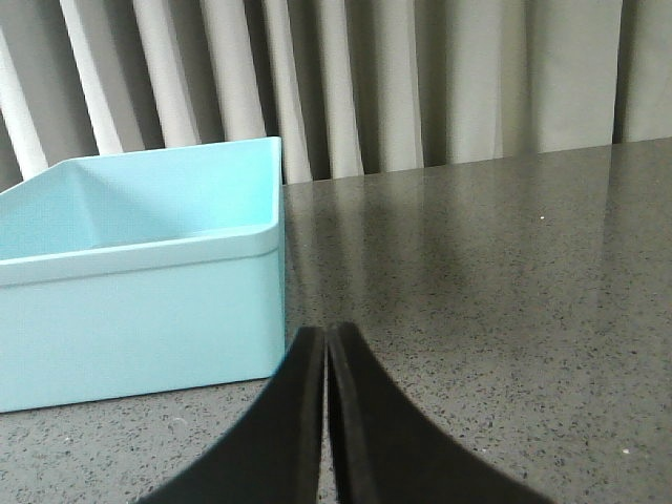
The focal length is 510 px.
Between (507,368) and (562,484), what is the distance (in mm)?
86

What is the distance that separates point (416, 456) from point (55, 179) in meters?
0.547

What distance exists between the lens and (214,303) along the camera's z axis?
0.293 meters

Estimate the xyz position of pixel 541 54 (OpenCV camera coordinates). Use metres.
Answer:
(0.293, -0.250, 0.744)

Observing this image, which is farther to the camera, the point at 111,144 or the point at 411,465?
the point at 111,144

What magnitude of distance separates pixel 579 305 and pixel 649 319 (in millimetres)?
44

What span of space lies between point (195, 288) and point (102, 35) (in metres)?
0.553

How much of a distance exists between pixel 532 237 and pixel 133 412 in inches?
14.57

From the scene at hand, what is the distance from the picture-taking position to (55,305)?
28.6 centimetres

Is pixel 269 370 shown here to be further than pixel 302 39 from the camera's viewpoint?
No

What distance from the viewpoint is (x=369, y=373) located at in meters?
0.090

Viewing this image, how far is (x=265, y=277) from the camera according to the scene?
29.3 cm

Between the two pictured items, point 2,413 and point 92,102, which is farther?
point 92,102

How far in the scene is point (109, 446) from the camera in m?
0.283

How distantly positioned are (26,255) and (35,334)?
0.631 feet

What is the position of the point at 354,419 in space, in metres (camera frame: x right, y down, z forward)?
(0.003, 0.028, 0.077)

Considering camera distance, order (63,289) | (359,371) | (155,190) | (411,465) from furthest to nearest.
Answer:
(155,190)
(63,289)
(359,371)
(411,465)

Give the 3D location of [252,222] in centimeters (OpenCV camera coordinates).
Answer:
(-9.7, -0.8, 59.5)

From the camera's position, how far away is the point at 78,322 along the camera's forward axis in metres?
0.292

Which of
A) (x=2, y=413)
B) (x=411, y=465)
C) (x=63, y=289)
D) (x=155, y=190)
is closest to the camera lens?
(x=411, y=465)

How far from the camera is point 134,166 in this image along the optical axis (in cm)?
56.2

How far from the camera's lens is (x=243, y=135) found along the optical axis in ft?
2.453

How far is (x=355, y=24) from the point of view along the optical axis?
0.714 meters
